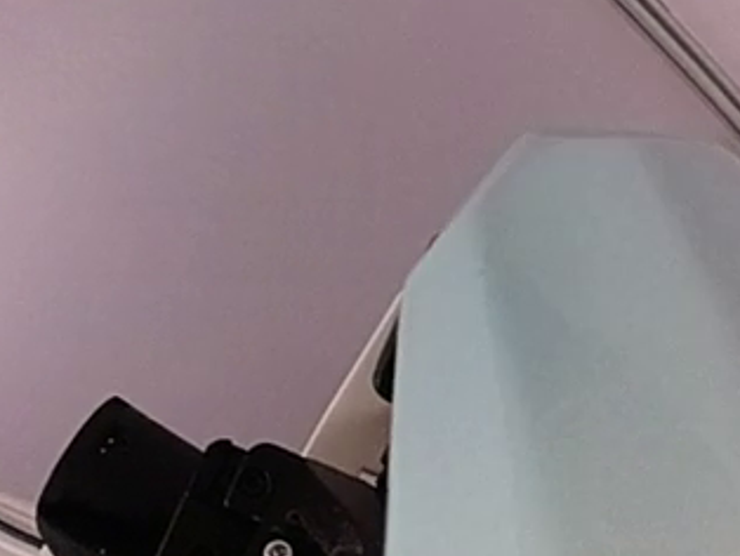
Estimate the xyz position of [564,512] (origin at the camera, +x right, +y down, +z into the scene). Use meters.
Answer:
(0.017, 0.021, 0.068)

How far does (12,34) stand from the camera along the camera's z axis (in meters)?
0.69

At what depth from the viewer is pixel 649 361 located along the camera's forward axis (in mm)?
80

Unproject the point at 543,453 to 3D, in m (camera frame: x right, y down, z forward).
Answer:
(0.017, 0.017, 0.077)

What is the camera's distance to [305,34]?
739 millimetres

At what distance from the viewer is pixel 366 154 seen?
2.480ft

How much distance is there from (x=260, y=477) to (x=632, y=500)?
145 mm

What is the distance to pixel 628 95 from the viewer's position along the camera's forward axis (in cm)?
79.7

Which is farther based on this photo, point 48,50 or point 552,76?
point 552,76

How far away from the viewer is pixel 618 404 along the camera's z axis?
0.08 meters

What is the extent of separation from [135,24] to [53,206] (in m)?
0.19

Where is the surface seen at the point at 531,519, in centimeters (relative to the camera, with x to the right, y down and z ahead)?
(1.4, 2.2, 7.0)

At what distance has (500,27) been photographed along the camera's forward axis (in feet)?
2.52

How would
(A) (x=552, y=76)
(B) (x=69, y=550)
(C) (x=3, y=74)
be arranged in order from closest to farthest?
1. (B) (x=69, y=550)
2. (C) (x=3, y=74)
3. (A) (x=552, y=76)

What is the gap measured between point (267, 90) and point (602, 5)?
358mm

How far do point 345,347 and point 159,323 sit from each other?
6.87 inches

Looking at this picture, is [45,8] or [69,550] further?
[45,8]

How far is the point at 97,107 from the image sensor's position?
0.71 metres

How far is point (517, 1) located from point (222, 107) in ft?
1.02

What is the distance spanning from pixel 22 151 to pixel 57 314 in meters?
0.15

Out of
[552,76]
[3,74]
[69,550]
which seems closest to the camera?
[69,550]

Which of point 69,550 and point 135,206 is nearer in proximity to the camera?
point 69,550

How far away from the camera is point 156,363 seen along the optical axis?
2.417 ft
